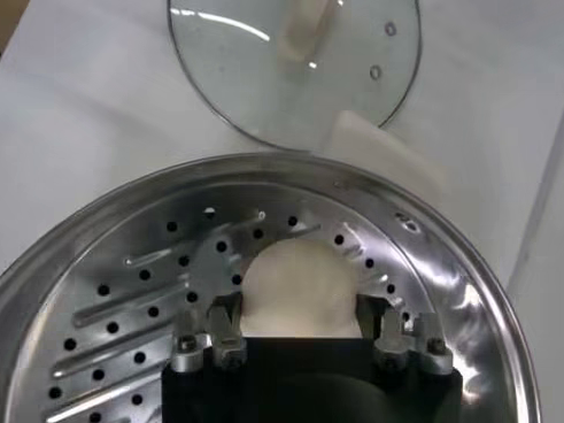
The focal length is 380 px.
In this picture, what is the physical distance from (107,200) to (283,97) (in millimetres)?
277

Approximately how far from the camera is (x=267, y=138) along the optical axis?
1.286 ft

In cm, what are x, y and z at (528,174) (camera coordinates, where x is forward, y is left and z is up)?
(46.9, -31.0, 4.7)

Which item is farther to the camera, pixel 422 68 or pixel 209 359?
pixel 422 68

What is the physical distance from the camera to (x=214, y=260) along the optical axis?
0.784 ft

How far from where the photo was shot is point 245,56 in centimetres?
39.1

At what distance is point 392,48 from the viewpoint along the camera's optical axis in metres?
0.428

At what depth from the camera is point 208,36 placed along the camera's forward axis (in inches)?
15.13

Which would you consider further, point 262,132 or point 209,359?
point 262,132

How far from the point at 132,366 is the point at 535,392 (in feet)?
0.745

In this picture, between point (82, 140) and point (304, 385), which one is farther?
point (82, 140)

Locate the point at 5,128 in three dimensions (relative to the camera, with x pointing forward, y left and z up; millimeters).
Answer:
(343, 255, 77)

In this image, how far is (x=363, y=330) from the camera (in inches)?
8.34

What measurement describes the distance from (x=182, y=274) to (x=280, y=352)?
0.104 meters

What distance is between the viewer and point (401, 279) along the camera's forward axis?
0.858ft

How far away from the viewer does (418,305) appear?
0.259m

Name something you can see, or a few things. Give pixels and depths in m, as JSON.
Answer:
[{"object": "steamer", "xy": [461, 310], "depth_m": 0.219}]

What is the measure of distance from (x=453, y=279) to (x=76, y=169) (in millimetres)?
333
